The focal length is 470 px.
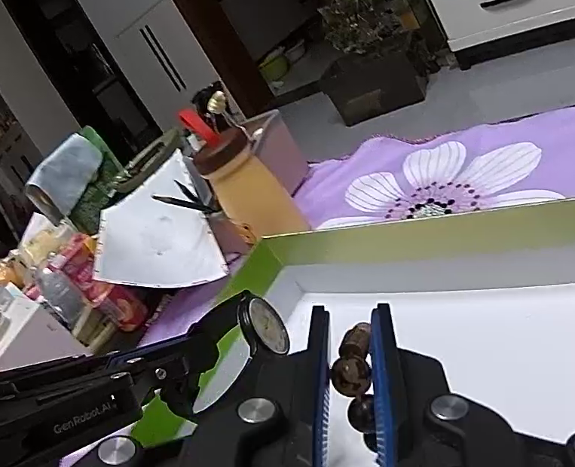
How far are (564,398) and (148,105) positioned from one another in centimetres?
333.6

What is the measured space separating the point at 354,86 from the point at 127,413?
180.5 centimetres

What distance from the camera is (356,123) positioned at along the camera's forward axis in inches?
74.90

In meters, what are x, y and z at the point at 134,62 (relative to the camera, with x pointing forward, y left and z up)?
(2.939, 1.089, 1.148)

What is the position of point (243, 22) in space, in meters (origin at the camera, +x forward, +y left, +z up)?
(3.065, 0.352, 1.487)

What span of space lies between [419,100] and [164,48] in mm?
1789

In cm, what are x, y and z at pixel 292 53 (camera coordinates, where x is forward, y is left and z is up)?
(347.9, -1.0, 142.0)

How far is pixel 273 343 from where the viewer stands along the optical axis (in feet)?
0.715

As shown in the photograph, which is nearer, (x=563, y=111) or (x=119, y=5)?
(x=563, y=111)

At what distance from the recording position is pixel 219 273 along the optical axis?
50.0cm

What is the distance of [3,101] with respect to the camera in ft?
10.789

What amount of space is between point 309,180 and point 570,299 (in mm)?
404

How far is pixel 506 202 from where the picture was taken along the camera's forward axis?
36.8 centimetres

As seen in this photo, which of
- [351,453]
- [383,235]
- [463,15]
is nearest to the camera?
[351,453]

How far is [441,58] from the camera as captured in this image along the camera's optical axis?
6.011ft

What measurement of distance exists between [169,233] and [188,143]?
0.376ft

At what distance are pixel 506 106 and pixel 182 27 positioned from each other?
2.008 meters

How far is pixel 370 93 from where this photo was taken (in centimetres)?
179.6

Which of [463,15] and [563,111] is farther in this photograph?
[463,15]

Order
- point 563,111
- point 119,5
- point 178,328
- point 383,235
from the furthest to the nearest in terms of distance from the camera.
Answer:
1. point 119,5
2. point 178,328
3. point 563,111
4. point 383,235

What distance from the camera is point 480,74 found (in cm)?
162.1

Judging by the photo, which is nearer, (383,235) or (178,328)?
(383,235)

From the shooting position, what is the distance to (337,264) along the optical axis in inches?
14.53
